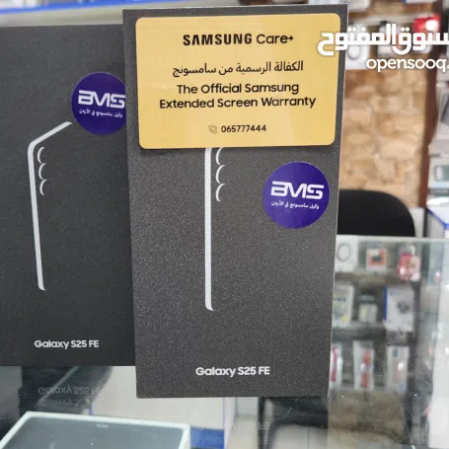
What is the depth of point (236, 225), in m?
0.18
